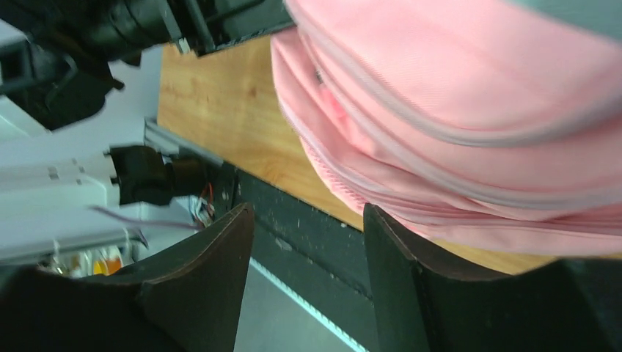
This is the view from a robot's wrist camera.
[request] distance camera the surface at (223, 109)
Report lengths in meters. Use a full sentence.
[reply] The estimated depth of the surface at (223, 109) from the camera is 0.506 m.
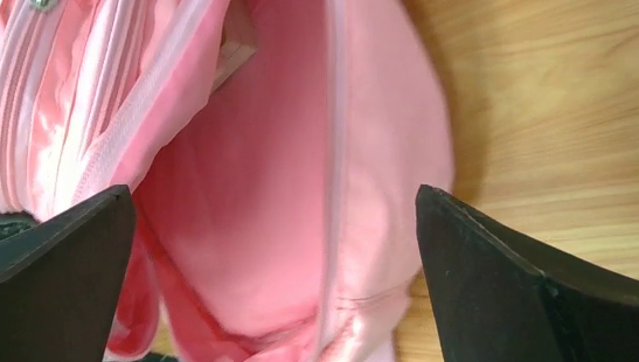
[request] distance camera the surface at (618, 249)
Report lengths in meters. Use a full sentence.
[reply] The estimated depth of the surface at (618, 249) from the camera is 0.239 m.
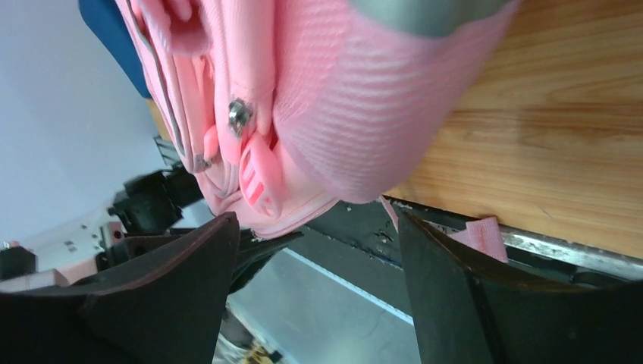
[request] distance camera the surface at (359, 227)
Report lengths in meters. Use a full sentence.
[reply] The estimated depth of the surface at (359, 227) from the camera is 0.295 m.
